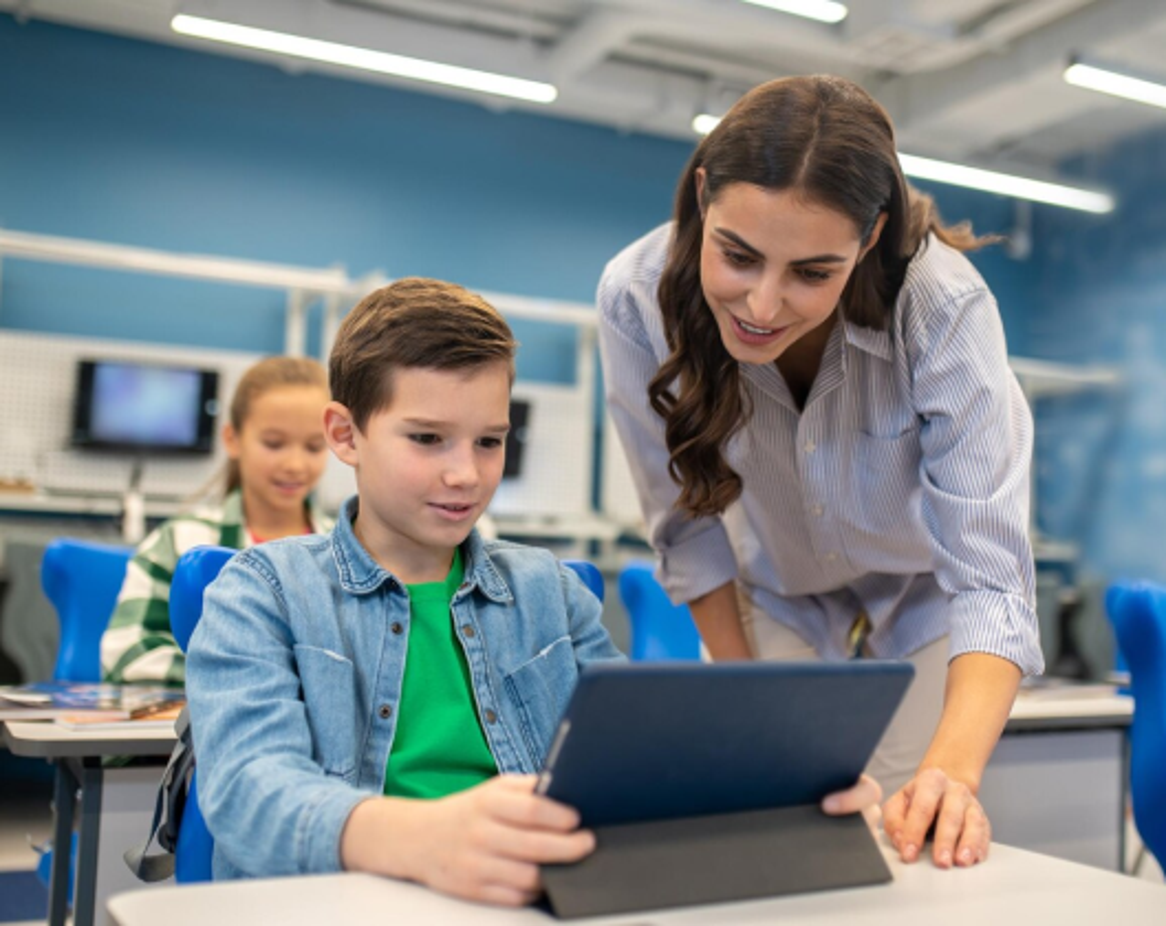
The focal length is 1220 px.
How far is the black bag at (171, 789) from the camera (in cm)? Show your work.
Endpoints: (184, 705), (149, 882)
Actual size ≈ 18.3 cm
Size in the image = sqrt((184 - 149)^2 + (882 - 705)^2) = 180 px
Depth = focal length * actual size / size in the image = 1220 * 18.3 / 180 = 124.0 cm
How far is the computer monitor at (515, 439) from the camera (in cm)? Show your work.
Endpoints: (521, 399), (513, 479)
Actual size ≈ 38.6 cm
Size in the image = sqrt((521 - 513)^2 + (479 - 399)^2) = 80 px
Depth = focal length * actual size / size in the image = 1220 * 38.6 / 80 = 588.6 cm
